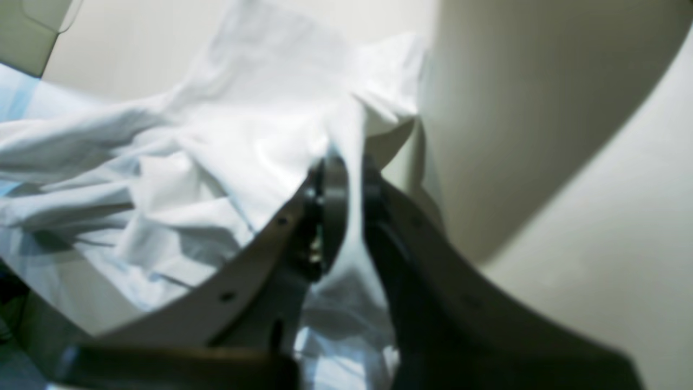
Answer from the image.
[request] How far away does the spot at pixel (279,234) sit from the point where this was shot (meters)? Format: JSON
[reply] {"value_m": 0.078}
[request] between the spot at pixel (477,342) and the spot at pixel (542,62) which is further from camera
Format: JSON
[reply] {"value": "spot at pixel (542,62)"}
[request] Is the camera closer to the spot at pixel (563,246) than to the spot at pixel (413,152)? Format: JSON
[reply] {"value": true}
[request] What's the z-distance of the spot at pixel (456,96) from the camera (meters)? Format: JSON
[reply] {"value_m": 0.231}
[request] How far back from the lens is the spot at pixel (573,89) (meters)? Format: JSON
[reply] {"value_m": 0.199}
